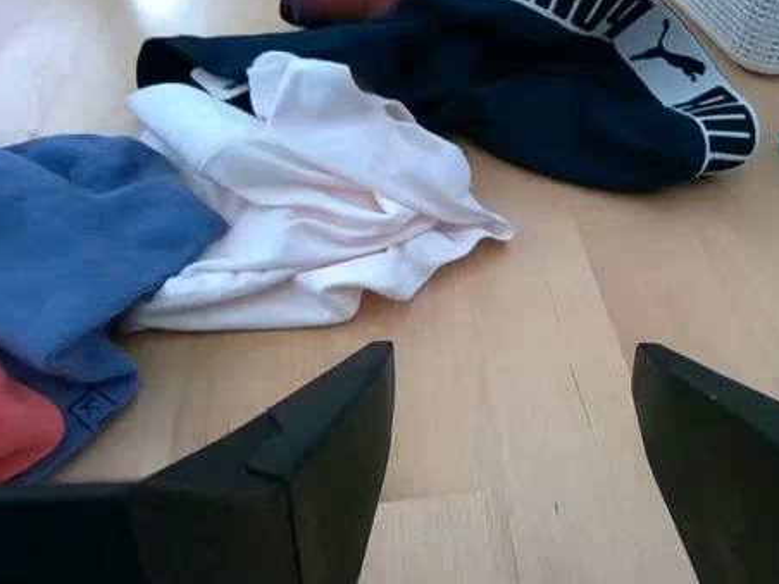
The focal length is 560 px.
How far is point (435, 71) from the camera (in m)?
0.251
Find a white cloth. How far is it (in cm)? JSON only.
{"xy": [333, 181], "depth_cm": 19.4}
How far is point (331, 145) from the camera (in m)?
0.197
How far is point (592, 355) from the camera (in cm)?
19.2
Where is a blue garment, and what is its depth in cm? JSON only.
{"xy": [64, 223], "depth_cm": 17.9}
